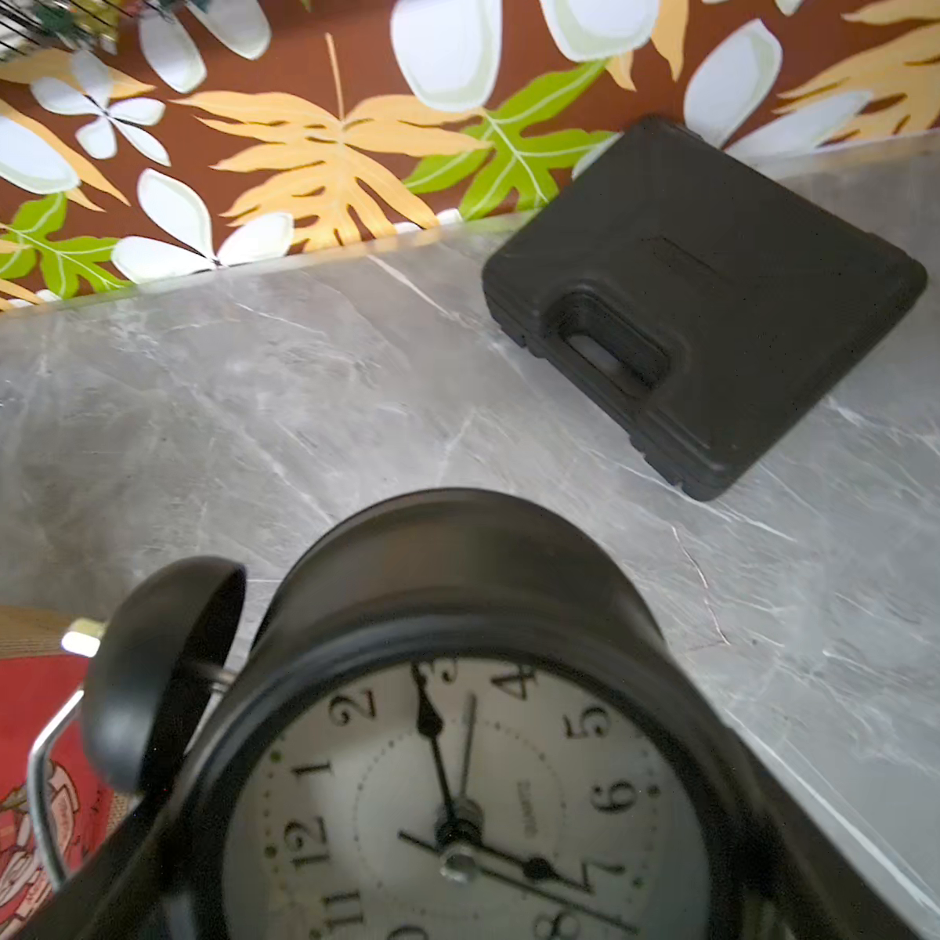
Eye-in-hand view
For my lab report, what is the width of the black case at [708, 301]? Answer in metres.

roughly 0.226 m

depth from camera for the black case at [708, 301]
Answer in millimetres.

roughly 352 mm

